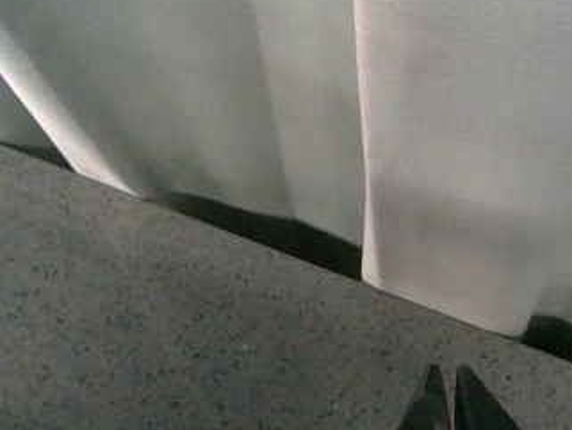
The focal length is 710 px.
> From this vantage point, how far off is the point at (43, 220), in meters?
0.437 meters
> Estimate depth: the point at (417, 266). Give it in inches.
13.3 inches
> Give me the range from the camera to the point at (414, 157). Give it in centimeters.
26.0 centimeters
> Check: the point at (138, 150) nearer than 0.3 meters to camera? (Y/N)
N
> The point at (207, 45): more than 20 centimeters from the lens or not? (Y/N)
Y
